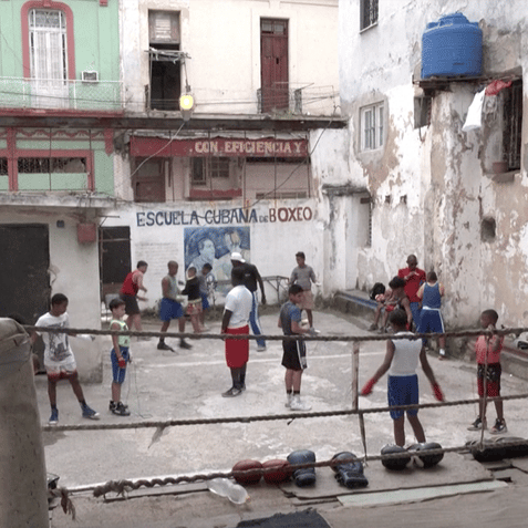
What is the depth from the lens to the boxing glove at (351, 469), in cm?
455.1
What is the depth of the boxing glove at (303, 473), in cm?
462.1
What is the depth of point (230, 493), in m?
4.383
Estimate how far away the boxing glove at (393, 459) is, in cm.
474.2
